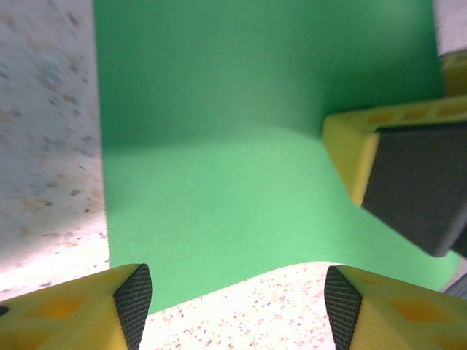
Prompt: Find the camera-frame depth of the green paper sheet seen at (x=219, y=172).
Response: 13.7 cm.

